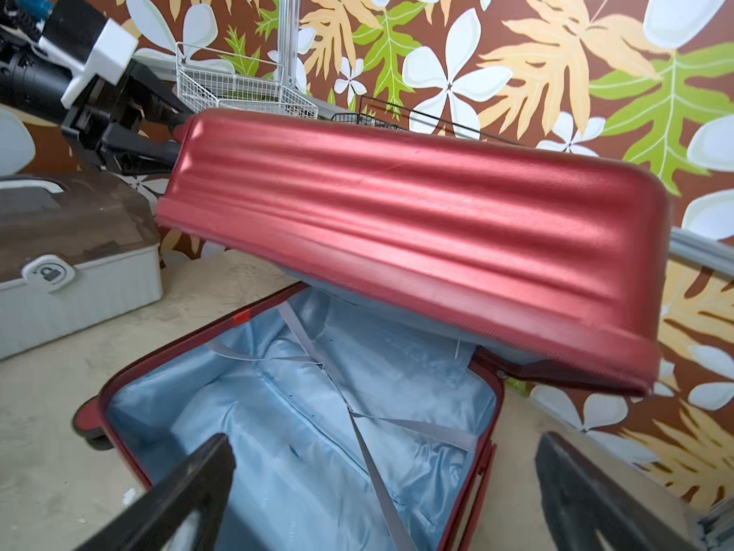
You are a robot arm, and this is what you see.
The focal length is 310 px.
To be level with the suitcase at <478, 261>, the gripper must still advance 3.5in.
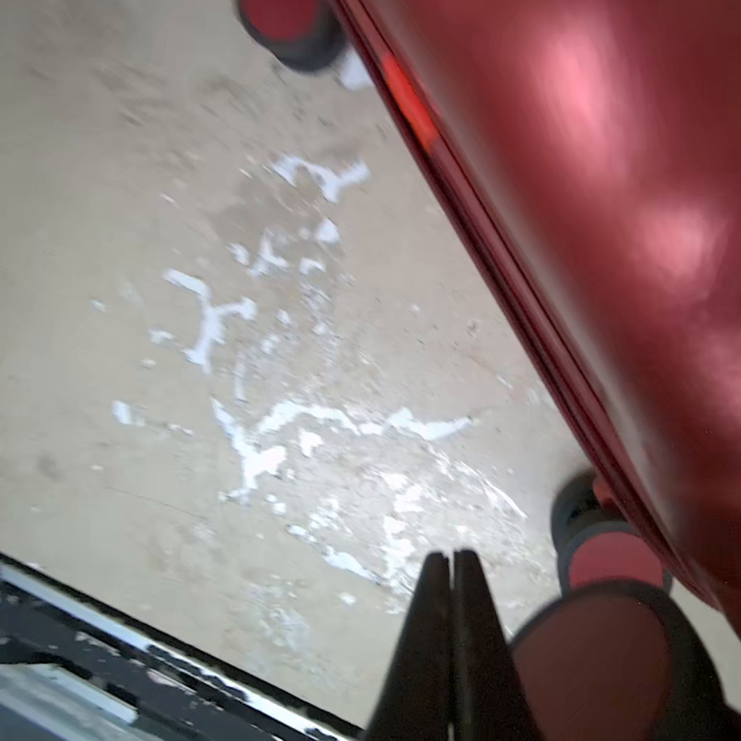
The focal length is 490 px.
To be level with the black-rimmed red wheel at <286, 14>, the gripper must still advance 9.7in.
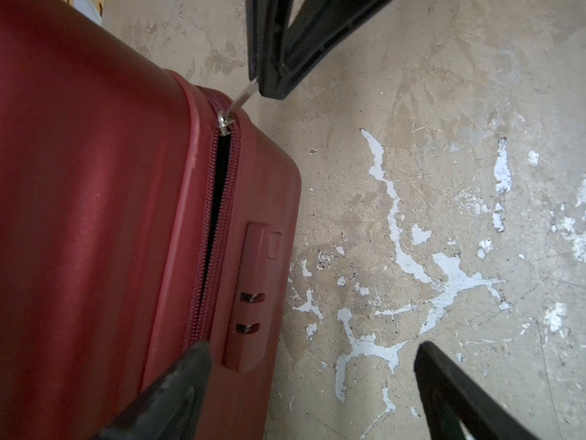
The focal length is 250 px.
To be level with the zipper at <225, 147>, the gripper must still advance 3.0in.
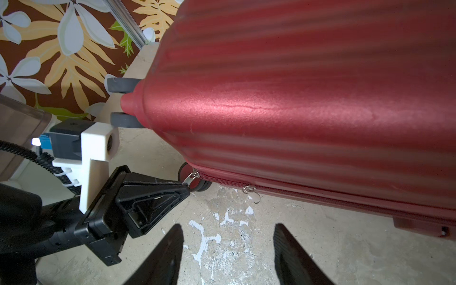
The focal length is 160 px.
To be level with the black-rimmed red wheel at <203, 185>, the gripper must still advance 7.2in.
